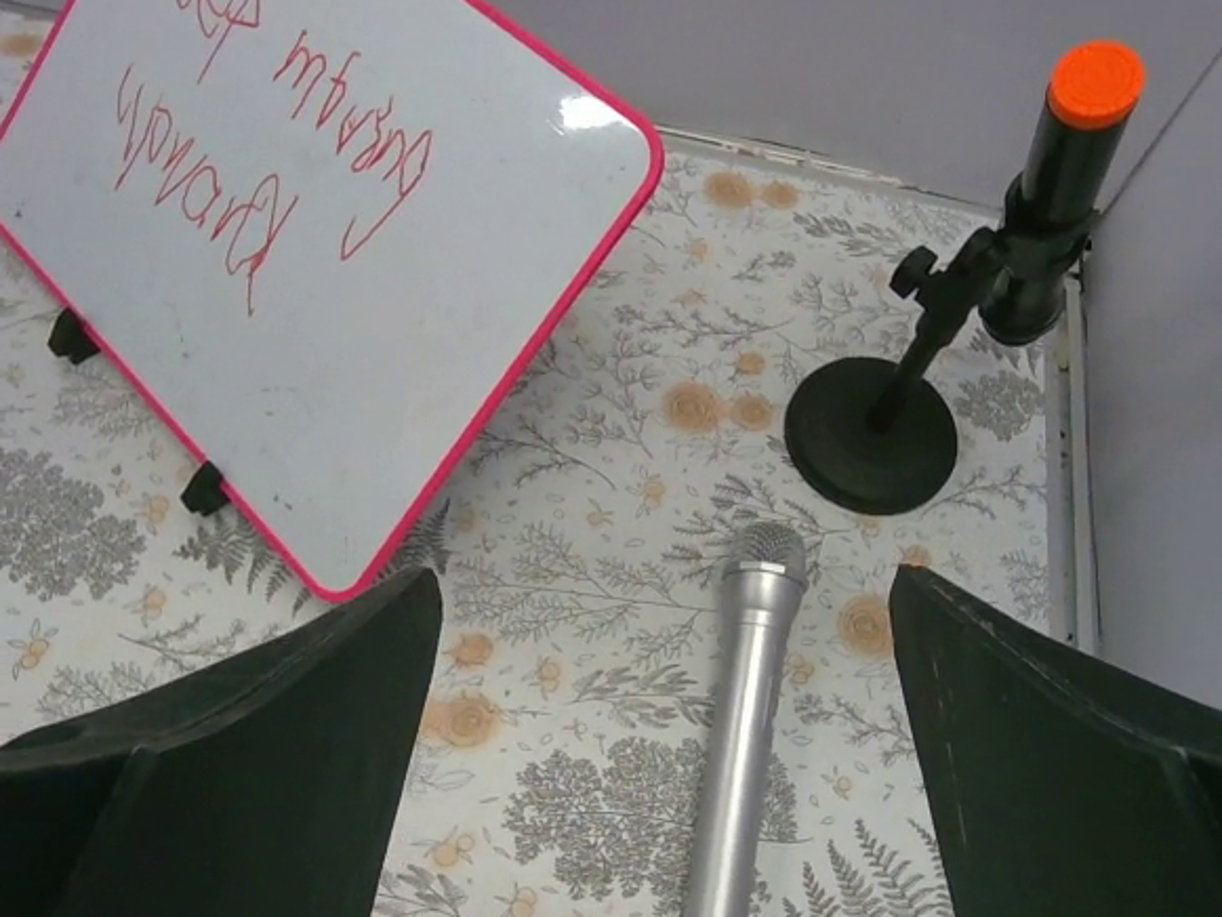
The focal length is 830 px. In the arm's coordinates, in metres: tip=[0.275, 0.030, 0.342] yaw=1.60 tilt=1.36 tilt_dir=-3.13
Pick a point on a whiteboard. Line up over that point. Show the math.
Whiteboard: at (318, 217)
Going straight down, the gripper lands at: (620, 804)
Offset right in the picture ~ -0.177 m
Offset up in the picture ~ 0.283 m
Picture right, in the arm's axes = (cos(yaw), sin(yaw)) = (cos(1.60), sin(1.60)) = (-0.029, 1.000)
Picture up, in the arm's axes = (-sin(yaw), cos(yaw)) = (-1.000, -0.029)
Move = offset right * picture right + offset up * picture up = -0.177 * (-0.029, 1.000) + 0.283 * (-1.000, -0.029) = (-0.278, -0.185) m
New position = tip + move = (0.275, 0.030) + (-0.278, -0.185) = (-0.003, -0.155) m
Length of the move = sqrt((-0.278)**2 + (-0.185)**2) = 0.334 m
Lined up to begin with (within 0.02 m)? 0.334 >= 0.02, so no
